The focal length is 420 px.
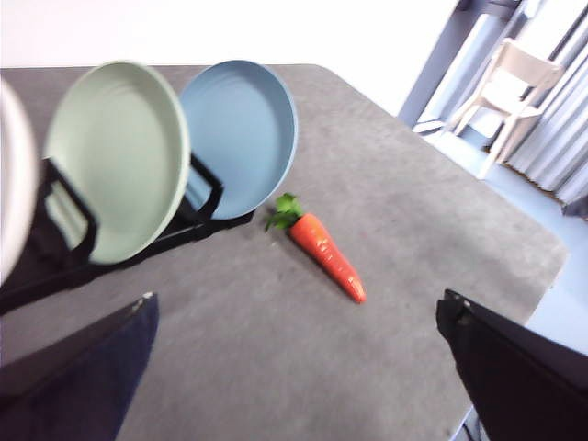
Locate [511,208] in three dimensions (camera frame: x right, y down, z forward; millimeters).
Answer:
(451, -28, 899)

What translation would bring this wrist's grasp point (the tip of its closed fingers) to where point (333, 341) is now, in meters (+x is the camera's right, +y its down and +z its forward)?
(0.037, 0.110, 0.341)

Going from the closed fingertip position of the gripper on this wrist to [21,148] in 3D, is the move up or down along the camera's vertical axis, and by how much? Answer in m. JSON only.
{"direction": "up", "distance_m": 0.080}

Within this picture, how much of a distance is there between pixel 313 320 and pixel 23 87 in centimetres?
55.8

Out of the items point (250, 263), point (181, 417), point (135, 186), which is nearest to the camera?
point (181, 417)

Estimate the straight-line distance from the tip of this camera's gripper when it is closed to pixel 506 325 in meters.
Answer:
0.059

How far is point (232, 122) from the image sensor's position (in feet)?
1.792

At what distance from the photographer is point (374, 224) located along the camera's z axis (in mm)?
673

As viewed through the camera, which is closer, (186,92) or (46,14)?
(186,92)

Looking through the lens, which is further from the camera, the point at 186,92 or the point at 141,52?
the point at 141,52

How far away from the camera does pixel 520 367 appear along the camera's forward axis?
94mm

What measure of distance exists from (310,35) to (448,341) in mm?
1087

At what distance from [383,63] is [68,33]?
101.1cm

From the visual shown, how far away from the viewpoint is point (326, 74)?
110.6 centimetres

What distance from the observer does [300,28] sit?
1.044 metres

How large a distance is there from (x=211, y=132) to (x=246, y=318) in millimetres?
253

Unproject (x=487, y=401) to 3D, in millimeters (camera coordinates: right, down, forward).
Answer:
(48, 47, 108)

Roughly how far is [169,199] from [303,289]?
20.6 cm

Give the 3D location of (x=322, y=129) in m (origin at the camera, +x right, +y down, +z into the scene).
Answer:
(0.044, -0.191, 0.864)

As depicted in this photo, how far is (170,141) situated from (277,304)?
0.216 metres

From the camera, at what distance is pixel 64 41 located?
703 millimetres

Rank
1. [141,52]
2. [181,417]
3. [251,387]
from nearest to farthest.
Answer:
[181,417], [251,387], [141,52]

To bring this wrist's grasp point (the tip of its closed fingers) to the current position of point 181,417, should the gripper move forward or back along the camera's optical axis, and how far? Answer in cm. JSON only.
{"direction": "forward", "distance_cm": 22.7}

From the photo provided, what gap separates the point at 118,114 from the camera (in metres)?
0.447

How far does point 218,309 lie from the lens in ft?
1.486

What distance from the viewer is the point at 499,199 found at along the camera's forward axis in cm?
90.5

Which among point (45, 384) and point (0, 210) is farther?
point (0, 210)
